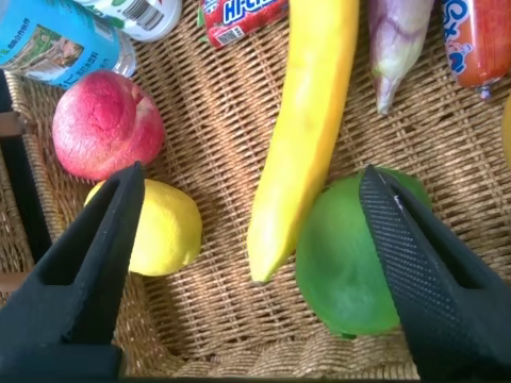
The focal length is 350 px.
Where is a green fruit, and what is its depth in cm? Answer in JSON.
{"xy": [345, 261], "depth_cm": 15.9}
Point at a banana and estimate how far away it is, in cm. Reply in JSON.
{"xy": [306, 117], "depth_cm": 18.4}
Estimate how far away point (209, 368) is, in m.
0.23
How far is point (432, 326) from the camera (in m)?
0.08
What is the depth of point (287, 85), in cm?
18.9
